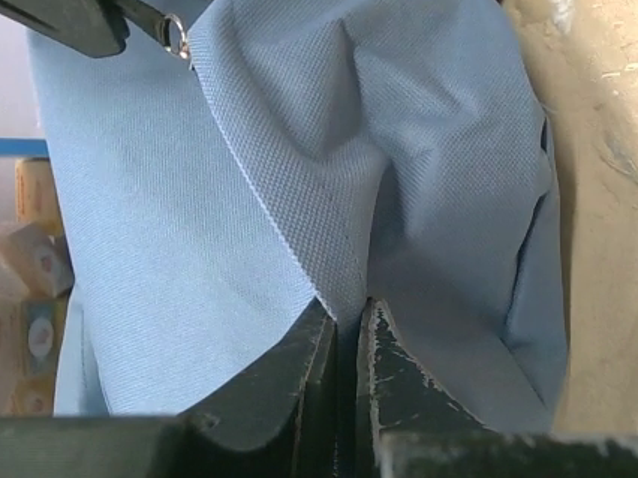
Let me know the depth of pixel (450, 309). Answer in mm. about 181 millimeters
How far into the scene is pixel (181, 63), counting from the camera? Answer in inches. about 8.5 inches
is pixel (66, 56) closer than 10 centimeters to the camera no
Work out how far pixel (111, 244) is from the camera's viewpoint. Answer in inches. about 9.0 inches
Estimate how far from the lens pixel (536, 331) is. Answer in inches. about 8.2 inches
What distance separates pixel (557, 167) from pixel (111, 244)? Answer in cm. about 17.9 centimeters
